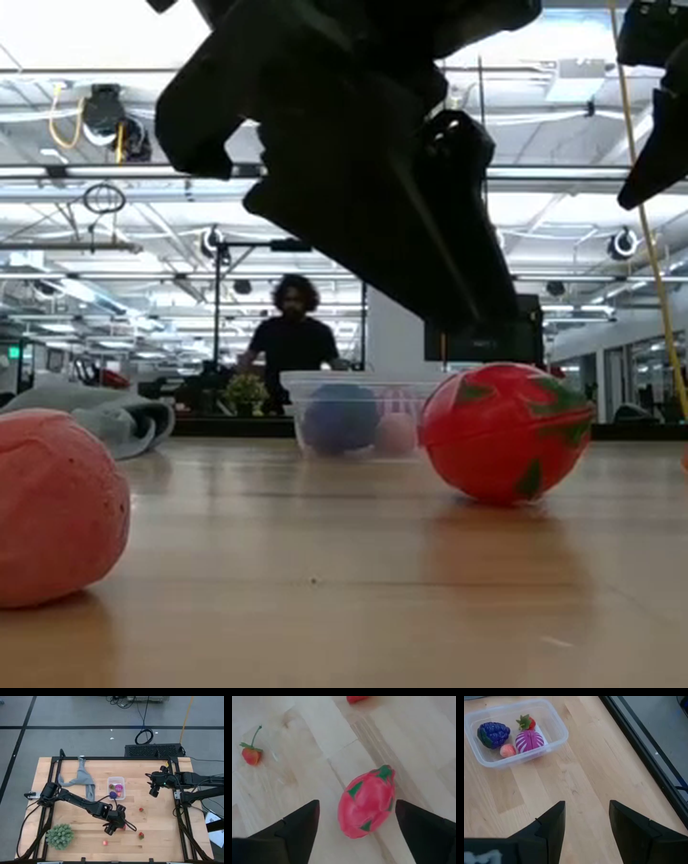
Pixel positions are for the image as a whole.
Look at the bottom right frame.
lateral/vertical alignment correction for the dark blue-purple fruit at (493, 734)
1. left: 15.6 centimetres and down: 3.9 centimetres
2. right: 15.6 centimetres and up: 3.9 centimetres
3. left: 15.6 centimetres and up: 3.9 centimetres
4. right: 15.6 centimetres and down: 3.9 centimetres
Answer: 3
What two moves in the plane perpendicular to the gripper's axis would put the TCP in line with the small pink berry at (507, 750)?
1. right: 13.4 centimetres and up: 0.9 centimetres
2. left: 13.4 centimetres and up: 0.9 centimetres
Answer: 2
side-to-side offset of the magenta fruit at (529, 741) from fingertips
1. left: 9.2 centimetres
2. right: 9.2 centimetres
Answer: 1
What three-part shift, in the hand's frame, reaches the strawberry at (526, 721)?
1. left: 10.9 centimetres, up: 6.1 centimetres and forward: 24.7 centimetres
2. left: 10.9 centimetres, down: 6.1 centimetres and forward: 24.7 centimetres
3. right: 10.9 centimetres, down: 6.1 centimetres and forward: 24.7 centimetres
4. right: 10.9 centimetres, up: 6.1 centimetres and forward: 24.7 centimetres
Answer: 1
